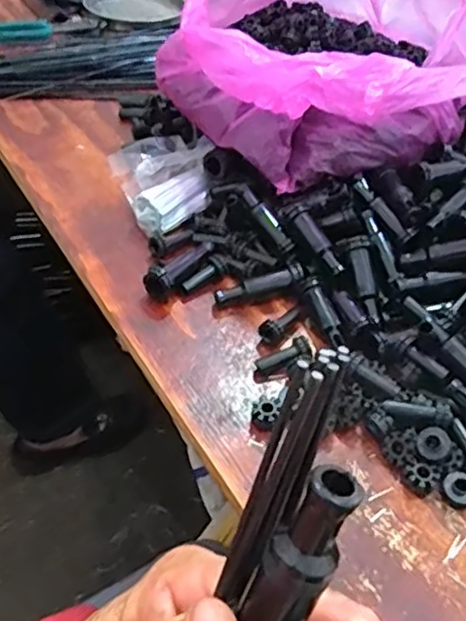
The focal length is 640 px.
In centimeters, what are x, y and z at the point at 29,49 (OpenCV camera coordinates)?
(-23.9, -30.8, 75.5)

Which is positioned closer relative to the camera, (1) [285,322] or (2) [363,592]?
(2) [363,592]

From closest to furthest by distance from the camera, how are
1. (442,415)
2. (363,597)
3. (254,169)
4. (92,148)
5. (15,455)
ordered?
(363,597) < (442,415) < (254,169) < (92,148) < (15,455)

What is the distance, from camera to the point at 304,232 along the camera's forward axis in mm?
483

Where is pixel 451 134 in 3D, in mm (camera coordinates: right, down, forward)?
(186, -150, 536)

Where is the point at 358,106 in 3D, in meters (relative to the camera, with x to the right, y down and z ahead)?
(0.092, -0.150, 0.464)

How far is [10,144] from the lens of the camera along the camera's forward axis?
0.618m

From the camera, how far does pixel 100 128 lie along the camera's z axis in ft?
2.169

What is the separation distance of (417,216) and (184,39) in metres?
0.237

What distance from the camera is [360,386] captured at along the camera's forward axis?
16.14 inches

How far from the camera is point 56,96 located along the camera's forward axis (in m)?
0.690

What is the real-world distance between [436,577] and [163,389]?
193mm

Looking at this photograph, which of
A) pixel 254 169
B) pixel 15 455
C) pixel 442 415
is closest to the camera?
pixel 442 415

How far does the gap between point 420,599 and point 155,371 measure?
0.679ft

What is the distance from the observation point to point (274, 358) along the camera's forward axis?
1.427ft

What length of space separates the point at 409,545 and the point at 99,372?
3.757 ft

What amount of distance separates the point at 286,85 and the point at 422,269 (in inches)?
6.41

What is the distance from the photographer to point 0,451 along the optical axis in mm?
1207

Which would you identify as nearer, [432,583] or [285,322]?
[432,583]

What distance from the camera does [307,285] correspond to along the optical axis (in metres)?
0.467

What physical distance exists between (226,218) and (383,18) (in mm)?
263

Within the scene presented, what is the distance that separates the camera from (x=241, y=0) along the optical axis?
0.565 metres

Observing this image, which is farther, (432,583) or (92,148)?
(92,148)
